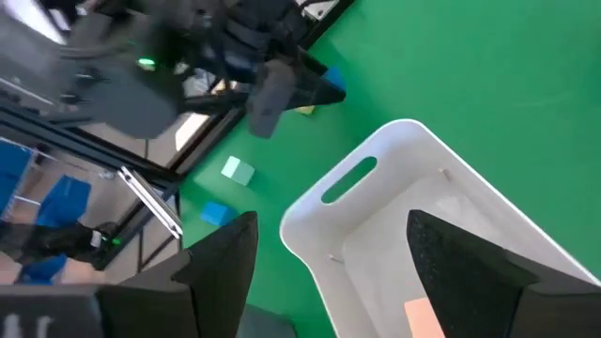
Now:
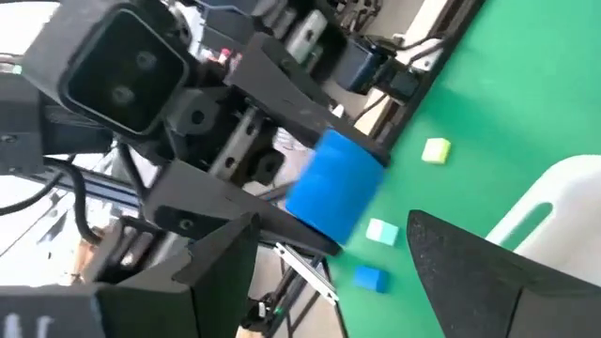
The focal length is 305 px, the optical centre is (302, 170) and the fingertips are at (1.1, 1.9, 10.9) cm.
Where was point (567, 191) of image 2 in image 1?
[390, 148]
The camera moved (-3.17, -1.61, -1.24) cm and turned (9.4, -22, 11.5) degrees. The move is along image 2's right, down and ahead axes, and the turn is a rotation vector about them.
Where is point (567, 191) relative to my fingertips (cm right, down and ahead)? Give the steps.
Match in image 1: (390, 148)
Lens distortion: small, but there's too little parallax to triangulate reliably
Depth by eye ≈ 19.8 cm
Right of the camera ≈ 17.5 cm
Down from the camera ≈ 1.3 cm
From the fingertips = (right, down, depth) − fingertips = (17.5, 1.3, 19.8) − (1.1, 1.9, 10.9) = (16.4, -0.6, 8.9) cm
Between the fingers? no
